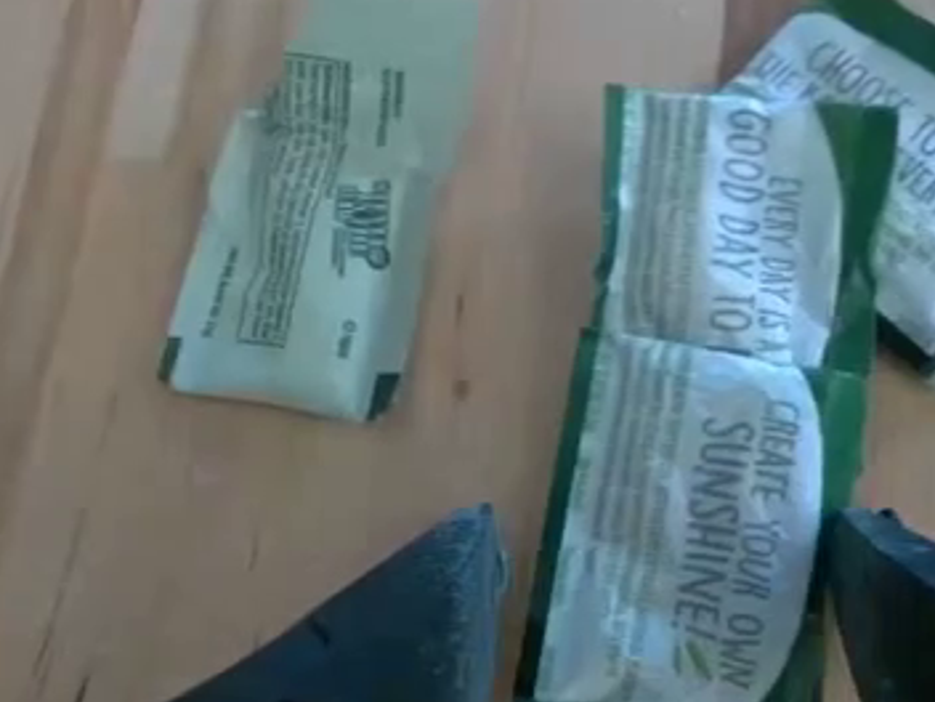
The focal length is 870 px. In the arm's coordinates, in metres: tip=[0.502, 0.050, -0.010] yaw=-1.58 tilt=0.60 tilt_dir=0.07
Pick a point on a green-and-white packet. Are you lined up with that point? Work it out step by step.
Green-and-white packet: at (707, 551)
Spot straight below the gripper: (674, 541)
Error right in the image ≈ 0.004 m
Error up in the image ≈ -0.002 m
Image right, in the arm's axes = (cos(yaw), sin(yaw)) = (cos(-1.58), sin(-1.58)) = (-0.009, -1.000)
Image up, in the arm's axes = (-sin(yaw), cos(yaw)) = (1.000, -0.009)
Move = error right * image right + error up * image up = 0.004 * (-0.009, -1.000) + (-0.002) * (1.000, -0.009) = (-0.002, -0.004) m
Goal = tip + move = (0.502, 0.050) + (-0.002, -0.004) = (0.500, 0.046) m
Length of the move = sqrt((-0.002)^2 + (-0.004)^2) = 0.004 m
Lined up (within 0.02 m)? 0.004 < 0.02, so yes
